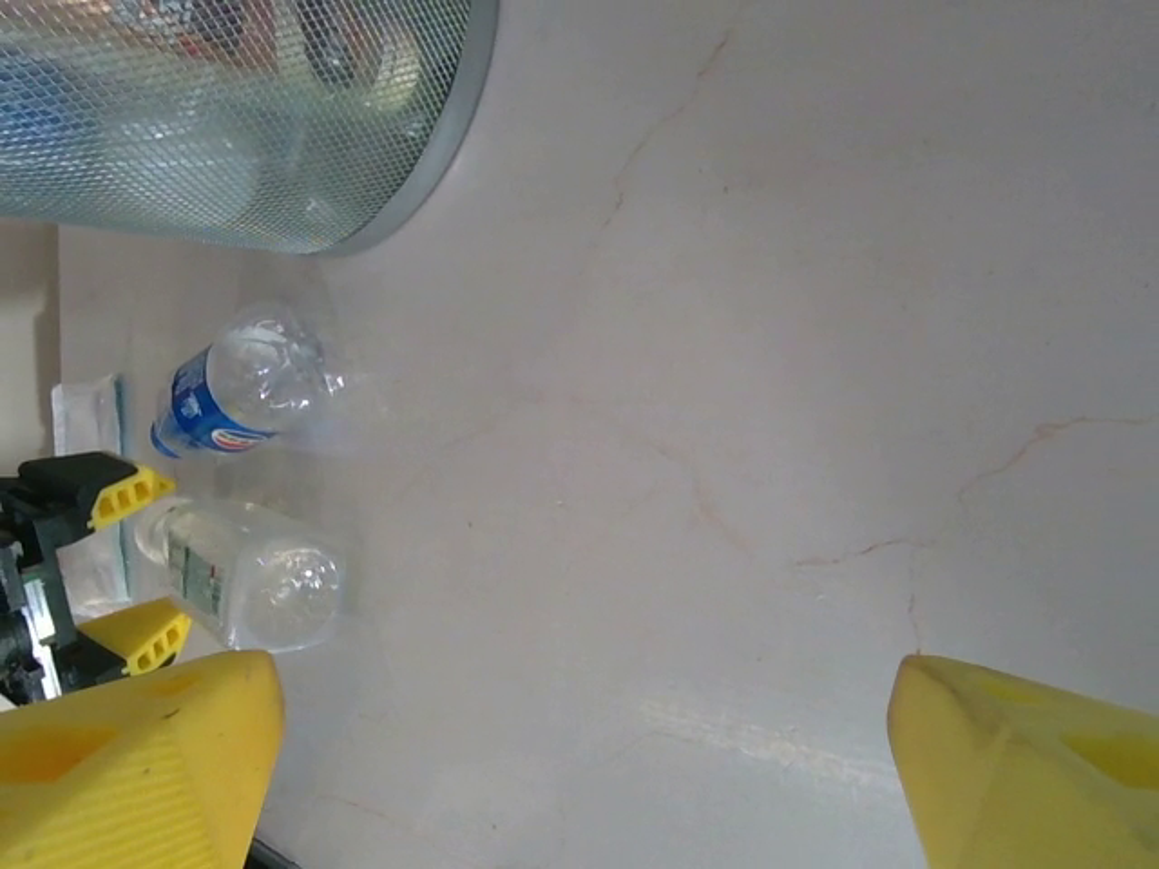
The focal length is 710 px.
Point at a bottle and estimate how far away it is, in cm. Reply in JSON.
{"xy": [256, 574], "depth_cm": 34.3}
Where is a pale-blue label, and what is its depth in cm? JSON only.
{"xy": [200, 424], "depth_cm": 35.6}
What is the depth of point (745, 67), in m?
0.242
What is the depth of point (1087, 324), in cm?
18.9
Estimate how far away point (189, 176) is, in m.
0.266
